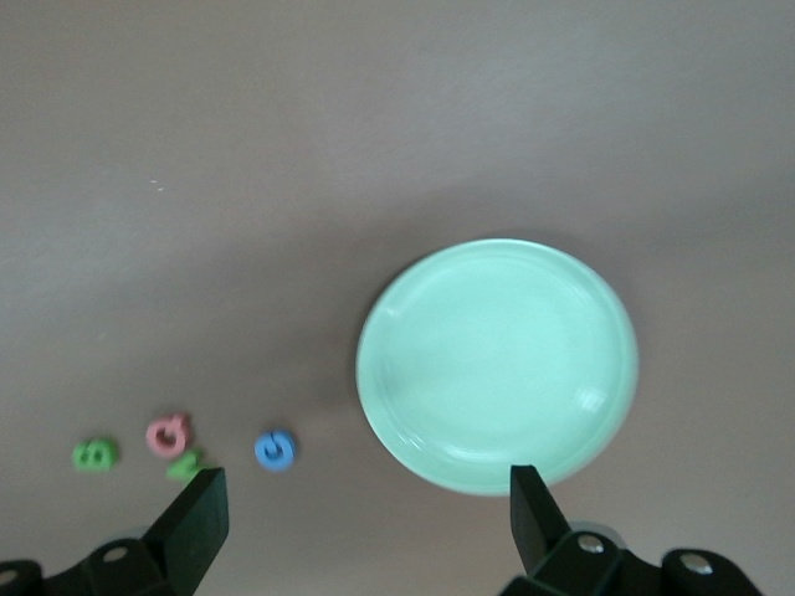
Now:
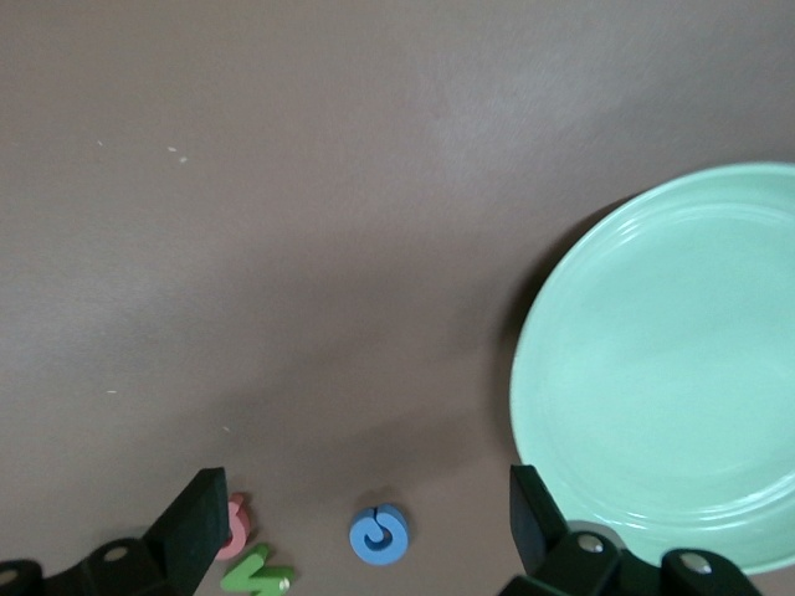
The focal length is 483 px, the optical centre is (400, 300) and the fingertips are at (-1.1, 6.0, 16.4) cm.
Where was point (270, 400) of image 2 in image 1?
[207, 352]
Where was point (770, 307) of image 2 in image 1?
[538, 326]
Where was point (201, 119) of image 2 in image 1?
[174, 164]
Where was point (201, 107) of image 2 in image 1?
[174, 156]
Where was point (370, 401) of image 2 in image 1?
[274, 359]
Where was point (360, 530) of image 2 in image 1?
[262, 446]
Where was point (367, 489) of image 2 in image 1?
[268, 418]
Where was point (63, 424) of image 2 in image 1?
[65, 355]
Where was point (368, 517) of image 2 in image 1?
[267, 437]
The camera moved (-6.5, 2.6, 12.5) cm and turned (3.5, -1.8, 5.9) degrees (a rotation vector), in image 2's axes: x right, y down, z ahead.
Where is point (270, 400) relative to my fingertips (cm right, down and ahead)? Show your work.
Match in image 1: (207, 352)
Lens distortion: small
Without the rotation = (207, 352) rotated by (-3.5, 1.8, -5.9) degrees = (230, 400)
Shift in x = 230 - 270 = -40 px
Pixels from centre = 230 - 400 = -170 px
Depth = (focal length * move right - pixels from centre * move ahead) / shift = (483 * (-6.5) - (-170) * 12.5) / (-40) = (-3139.5 - (-2125)) / (-40) = -1014.5 / (-40) = 25.4 cm
Right of the camera = (x - centre x) * depth / focal length = (270 - 400) * 25.4 / 483 = -6.8 cm
Down from the camera = (y - centre y) * depth / focal length = (400 - 300) * 25.4 / 483 = 5.3 cm
From the fingertips = (right, down, depth) - fingertips = (-6.8, 5.3, 25.4) - (-1.1, 6.0, 16.4) = (-5.7, -0.7, 9.0) cm
Between the fingers? no
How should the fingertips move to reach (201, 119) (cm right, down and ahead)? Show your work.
Match in image 1: (174, 164)
Lens distortion: small
Without the rotation = (174, 164) rotated by (-3.5, 1.8, -5.9) degrees = (184, 219)
Shift in y = 219 - 119 = 100 px
Pixels from centre = 219 - 300 = -81 px
Depth = (focal length * move down - pixels from centre * move ahead) / shift = (483 * 2.6 - (-81) * 12.5) / 100 = (1255.8 - (-1012.5)) / 100 = 2268.3 / 100 = 22.7 cm
Right of the camera = (x - centre x) * depth / focal length = (201 - 400) * 22.7 / 483 = -9.4 cm
Down from the camera = (y - centre y) * depth / focal length = (119 - 300) * 22.7 / 483 = -8.5 cm
From the fingertips = (right, down, depth) - fingertips = (-9.4, -8.5, 22.7) - (-1.1, 6.0, 16.4) = (-8.3, -14.5, 6.3) cm
Between the fingers? no
